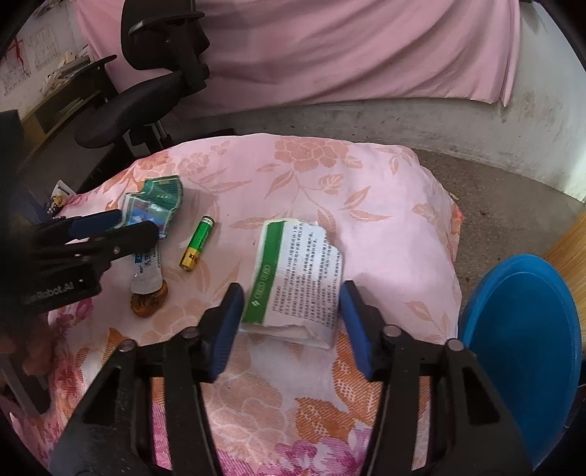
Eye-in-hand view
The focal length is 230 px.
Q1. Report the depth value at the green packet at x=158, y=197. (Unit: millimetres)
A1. Maybe 163 mm.

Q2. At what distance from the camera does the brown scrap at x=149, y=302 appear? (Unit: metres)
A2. Estimated at 0.112 m.

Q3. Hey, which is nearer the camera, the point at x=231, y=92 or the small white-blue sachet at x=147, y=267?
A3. The small white-blue sachet at x=147, y=267.

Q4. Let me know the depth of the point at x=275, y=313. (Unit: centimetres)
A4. I'd say 10.0 cm.

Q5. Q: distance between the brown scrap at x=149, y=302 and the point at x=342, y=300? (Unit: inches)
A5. Just about 4.4 in.

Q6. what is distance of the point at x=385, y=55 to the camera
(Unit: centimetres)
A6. 55.6 cm, roughly.

